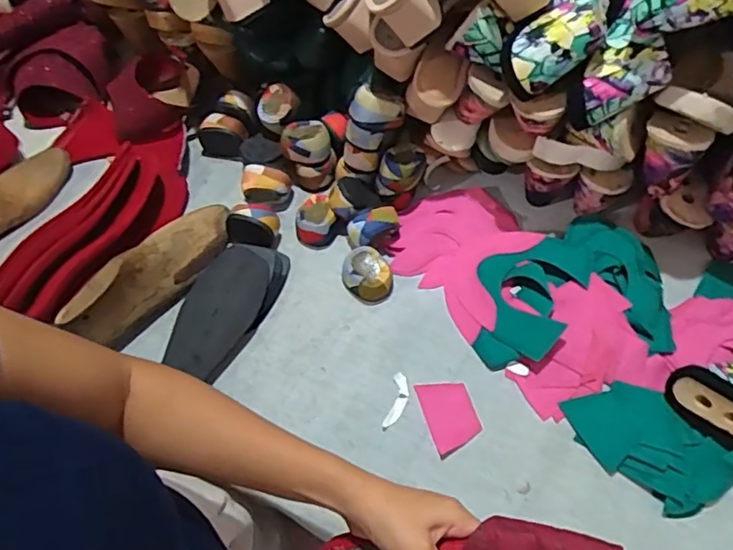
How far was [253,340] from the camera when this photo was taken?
67.1cm

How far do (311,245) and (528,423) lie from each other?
1.102 feet

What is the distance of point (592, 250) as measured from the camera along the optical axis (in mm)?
673

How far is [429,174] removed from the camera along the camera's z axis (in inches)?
30.11

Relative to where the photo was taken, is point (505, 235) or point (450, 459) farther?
point (505, 235)

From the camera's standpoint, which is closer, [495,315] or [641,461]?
[641,461]

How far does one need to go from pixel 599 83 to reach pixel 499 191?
0.233 meters

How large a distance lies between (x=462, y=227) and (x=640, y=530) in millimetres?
380

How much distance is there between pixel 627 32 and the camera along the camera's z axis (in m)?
0.578

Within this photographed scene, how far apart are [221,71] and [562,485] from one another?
0.695 metres

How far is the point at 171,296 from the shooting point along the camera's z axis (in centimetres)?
67.9

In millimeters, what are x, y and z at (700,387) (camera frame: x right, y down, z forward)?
(337, 114, 579)

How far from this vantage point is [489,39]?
0.579 metres

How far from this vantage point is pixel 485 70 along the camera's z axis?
609 millimetres

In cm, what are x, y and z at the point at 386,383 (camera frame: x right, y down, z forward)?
(2.2, 12.1, 63.5)

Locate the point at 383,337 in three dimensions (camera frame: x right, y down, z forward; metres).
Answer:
(0.020, 0.073, 0.662)

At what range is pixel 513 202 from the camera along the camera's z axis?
0.766 metres

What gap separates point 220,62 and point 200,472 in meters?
0.596

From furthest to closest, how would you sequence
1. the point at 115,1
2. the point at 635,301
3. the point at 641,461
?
the point at 115,1, the point at 635,301, the point at 641,461

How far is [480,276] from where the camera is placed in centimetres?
68.4

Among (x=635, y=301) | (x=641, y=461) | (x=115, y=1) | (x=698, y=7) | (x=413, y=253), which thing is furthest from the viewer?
(x=115, y=1)

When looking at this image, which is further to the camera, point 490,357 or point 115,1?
point 115,1

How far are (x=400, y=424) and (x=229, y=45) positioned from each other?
54.6cm
